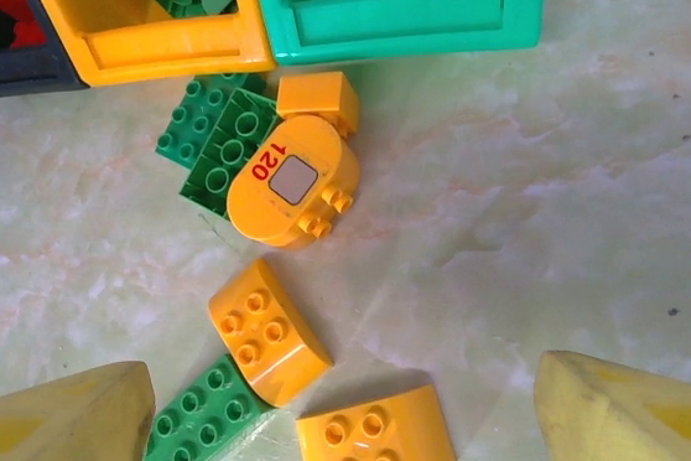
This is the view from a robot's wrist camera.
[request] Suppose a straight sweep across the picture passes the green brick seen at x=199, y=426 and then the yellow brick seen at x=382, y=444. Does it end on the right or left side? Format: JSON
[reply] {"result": "right"}
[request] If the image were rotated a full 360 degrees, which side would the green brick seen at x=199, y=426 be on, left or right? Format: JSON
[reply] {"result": "left"}
